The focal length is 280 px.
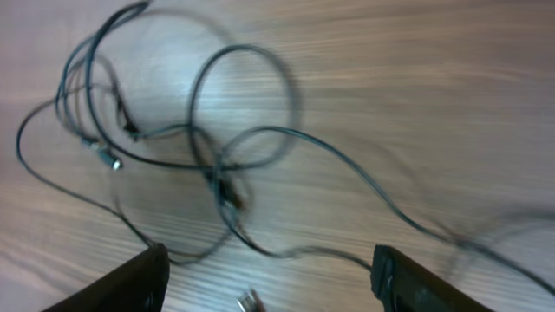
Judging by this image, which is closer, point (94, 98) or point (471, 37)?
point (471, 37)

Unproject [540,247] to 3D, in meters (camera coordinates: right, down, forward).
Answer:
(0.175, 0.061, 0.184)

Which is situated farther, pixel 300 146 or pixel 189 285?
pixel 189 285

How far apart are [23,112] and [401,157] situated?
18.89 inches

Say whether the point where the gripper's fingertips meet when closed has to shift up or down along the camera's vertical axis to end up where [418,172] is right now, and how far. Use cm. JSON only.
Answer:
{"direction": "up", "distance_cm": 2.2}

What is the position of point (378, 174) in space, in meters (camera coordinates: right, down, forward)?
(0.081, 0.015, 0.219)

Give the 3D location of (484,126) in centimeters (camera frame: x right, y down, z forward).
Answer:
(14.3, -1.9, 19.0)

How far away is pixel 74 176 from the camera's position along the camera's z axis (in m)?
0.356

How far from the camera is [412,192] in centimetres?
21.0

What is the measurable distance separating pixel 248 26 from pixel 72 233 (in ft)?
1.137

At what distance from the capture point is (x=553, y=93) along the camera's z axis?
176 mm

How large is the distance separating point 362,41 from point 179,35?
17.6cm

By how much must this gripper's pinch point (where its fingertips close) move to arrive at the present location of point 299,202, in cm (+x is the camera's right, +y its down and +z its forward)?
(2.2, 0.6, 15.0)

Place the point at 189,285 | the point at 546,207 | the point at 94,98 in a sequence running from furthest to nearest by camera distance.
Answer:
the point at 94,98 > the point at 189,285 > the point at 546,207

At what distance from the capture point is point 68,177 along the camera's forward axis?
0.360 meters

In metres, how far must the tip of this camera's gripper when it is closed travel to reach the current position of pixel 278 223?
0.161

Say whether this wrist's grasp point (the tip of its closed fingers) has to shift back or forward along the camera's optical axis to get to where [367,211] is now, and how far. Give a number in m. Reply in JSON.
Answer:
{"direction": "forward", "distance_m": 0.129}

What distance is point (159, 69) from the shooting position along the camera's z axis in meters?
0.291

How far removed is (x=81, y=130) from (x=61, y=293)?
0.768ft

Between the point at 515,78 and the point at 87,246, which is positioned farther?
the point at 87,246

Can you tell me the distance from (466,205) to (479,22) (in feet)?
0.413

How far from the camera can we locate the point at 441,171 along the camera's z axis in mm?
202

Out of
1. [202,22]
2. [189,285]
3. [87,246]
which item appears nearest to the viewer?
[202,22]

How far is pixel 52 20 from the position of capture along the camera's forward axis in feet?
1.146

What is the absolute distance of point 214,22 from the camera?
26.3cm

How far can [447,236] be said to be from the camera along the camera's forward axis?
0.669ft

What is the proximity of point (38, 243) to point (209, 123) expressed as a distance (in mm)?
340
